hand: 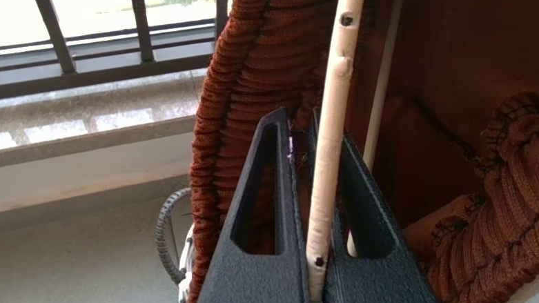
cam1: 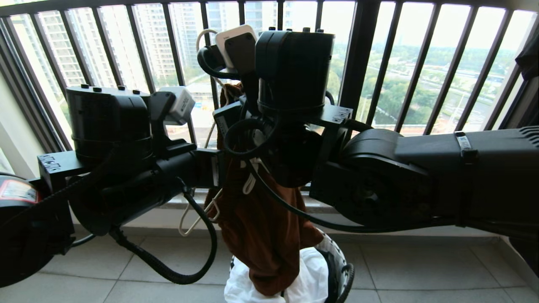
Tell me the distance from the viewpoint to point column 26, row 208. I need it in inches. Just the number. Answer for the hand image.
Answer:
34.2
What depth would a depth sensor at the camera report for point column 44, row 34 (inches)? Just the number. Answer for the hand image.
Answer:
28.2
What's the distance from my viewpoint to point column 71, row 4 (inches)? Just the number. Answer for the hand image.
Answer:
26.6
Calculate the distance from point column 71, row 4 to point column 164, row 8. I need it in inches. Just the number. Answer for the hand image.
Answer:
5.6
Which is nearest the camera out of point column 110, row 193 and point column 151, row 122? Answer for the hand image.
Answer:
point column 151, row 122
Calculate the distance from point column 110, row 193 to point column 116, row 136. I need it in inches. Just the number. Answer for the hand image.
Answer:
8.1
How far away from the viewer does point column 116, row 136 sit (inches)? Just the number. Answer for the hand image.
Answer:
29.6
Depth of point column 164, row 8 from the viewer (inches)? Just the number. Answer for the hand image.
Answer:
29.2
